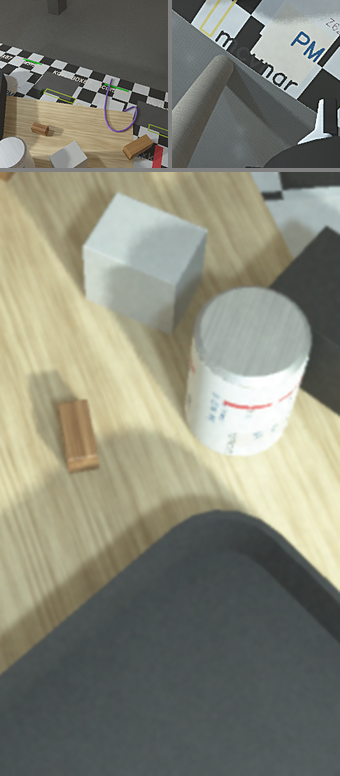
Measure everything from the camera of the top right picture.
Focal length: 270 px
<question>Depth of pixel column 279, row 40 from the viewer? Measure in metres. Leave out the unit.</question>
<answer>0.332</answer>
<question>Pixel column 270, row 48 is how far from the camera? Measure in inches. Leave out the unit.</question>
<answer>13.3</answer>
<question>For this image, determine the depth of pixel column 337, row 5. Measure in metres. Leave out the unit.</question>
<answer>0.309</answer>
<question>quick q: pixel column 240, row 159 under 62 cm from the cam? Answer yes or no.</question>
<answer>no</answer>
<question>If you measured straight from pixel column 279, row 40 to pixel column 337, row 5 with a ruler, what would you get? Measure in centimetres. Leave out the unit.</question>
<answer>8.3</answer>
